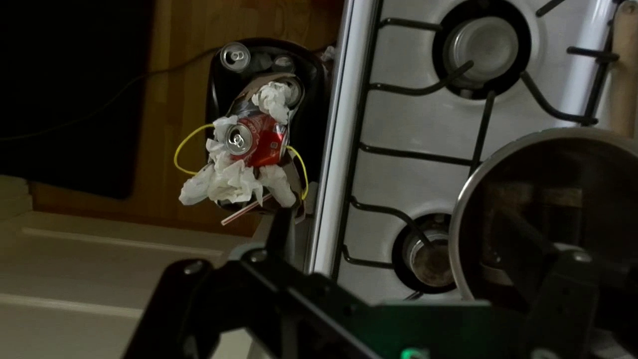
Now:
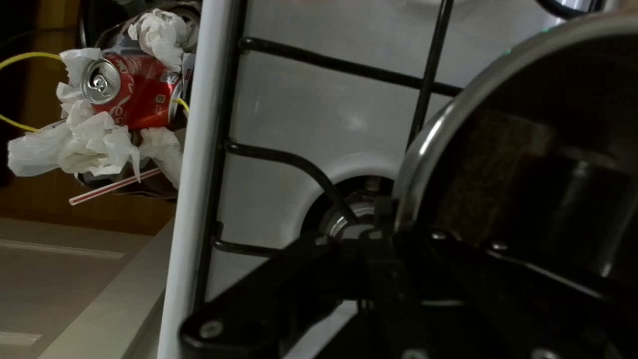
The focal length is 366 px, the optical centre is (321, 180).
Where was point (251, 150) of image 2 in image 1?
[369, 207]
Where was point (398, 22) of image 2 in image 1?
[455, 117]
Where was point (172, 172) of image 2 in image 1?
[281, 197]
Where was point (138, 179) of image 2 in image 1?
[260, 204]
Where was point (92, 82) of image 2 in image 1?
[232, 139]
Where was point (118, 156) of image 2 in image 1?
[249, 189]
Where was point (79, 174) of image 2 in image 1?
[218, 200]
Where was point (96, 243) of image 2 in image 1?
[199, 242]
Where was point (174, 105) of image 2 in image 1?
[283, 149]
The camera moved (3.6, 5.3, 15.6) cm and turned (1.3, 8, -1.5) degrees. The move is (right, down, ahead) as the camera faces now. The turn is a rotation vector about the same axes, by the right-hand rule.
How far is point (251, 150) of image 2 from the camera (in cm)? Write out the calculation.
Same point in image 1: (369, 207)
Lens distortion: small
Corrected for the turn = (369, 207) rotated by (-1.3, -8, 1.5) degrees = (317, 216)
Shift in x = 317 - 251 = 66 px
Pixels from centre = 317 - 321 = -4 px
Depth = (focal length * move right - pixels from centre * move ahead) / shift = (366 * 3.6 - (-4) * 15.6) / 66 = (1317.6 - (-62.4)) / 66 = 1380 / 66 = 20.9 cm
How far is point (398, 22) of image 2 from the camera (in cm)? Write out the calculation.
Same point in image 1: (455, 117)
Lens distortion: small
Corrected for the turn = (455, 117) rotated by (-1.3, -8, 1.5) degrees = (401, 131)
Shift in y = 131 - 22 = 109 px
Pixels from centre = 131 - 180 = -49 px
Depth = (focal length * move down - pixels from centre * move ahead) / shift = (366 * 5.3 - (-49) * 15.6) / 109 = (1939.8 - (-764.4)) / 109 = 2704.2 / 109 = 24.8 cm
